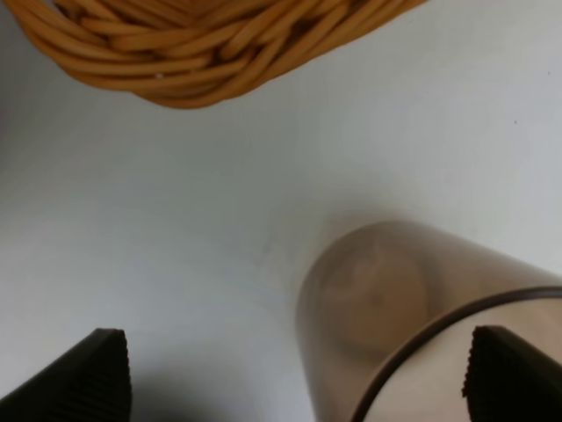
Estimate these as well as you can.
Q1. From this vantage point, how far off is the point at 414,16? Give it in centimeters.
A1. approx. 17.0 cm

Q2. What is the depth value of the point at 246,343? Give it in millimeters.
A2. approx. 182 mm

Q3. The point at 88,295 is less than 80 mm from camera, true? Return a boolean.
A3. false

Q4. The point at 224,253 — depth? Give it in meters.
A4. approx. 0.176 m

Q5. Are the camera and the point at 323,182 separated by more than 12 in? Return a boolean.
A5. false

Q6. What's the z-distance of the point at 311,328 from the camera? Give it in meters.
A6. approx. 0.181 m

